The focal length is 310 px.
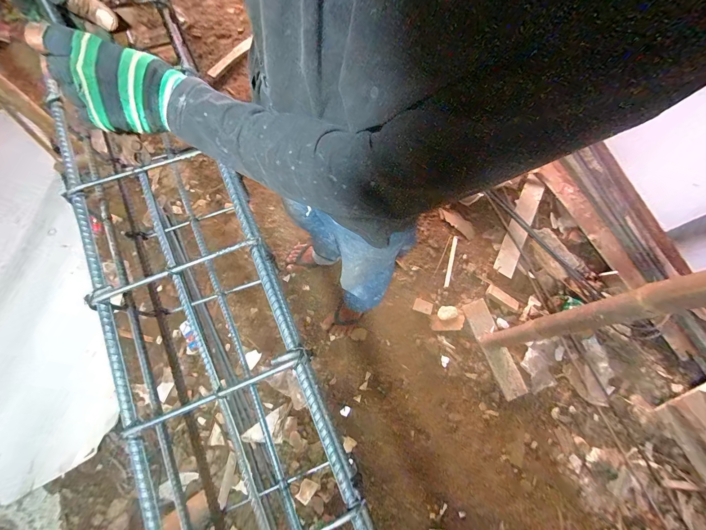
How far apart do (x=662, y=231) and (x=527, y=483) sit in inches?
45.39

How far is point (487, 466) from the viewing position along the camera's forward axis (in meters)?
1.122

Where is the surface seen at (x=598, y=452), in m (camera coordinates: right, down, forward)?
(0.903, 0.691, 1.133)

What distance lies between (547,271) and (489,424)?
698 millimetres

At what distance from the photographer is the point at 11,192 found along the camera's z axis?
4.748 feet

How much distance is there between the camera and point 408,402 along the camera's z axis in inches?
45.37

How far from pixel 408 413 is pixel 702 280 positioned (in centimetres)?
90.4

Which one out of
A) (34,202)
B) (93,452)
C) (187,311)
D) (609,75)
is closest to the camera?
(609,75)

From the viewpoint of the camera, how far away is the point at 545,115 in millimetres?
205

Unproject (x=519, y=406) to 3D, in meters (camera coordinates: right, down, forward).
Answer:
(0.635, 0.537, 1.174)

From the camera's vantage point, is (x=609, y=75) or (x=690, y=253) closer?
(x=609, y=75)

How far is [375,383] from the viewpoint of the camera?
1.185 metres

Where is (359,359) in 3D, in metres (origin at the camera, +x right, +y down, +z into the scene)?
(0.027, 0.370, 1.209)

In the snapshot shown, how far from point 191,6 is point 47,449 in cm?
225.9

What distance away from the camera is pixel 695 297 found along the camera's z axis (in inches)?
19.37

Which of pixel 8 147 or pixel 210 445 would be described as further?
pixel 8 147

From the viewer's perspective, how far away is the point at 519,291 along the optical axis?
1.321m

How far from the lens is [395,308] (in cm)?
125.2

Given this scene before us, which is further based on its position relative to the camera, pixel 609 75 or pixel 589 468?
pixel 589 468

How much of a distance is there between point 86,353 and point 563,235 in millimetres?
2141

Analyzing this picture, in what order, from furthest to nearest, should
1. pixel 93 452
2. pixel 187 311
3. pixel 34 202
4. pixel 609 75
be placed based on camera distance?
pixel 34 202, pixel 93 452, pixel 187 311, pixel 609 75

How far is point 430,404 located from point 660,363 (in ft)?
3.087

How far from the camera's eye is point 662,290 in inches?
21.64
